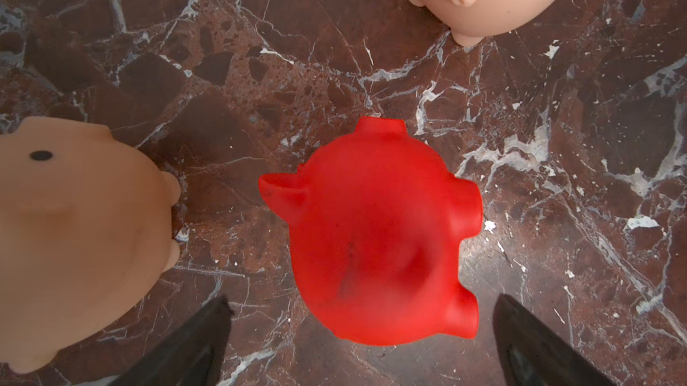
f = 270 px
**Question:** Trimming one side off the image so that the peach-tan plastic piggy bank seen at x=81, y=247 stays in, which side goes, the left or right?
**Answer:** right

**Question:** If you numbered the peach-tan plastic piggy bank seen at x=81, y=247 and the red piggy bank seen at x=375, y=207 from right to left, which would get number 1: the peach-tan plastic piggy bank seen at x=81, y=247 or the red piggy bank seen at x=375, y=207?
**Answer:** the red piggy bank

